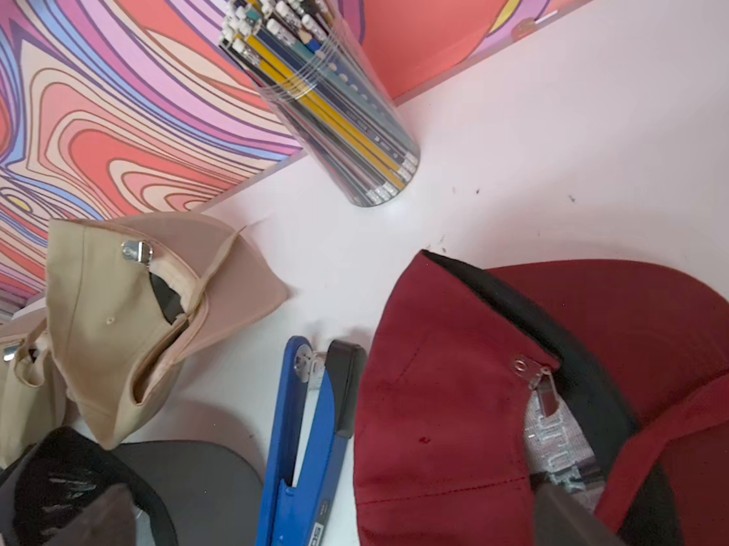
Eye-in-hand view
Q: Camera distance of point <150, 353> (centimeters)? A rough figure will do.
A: Approximately 32 centimeters.
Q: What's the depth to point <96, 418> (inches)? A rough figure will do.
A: Approximately 14 inches.
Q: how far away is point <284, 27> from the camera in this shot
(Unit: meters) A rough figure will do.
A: Approximately 0.29 meters.
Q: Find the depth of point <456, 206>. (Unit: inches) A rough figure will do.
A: Approximately 15 inches.
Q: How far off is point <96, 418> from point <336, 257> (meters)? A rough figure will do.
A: Approximately 0.25 meters.
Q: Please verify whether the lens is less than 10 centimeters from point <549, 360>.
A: No.
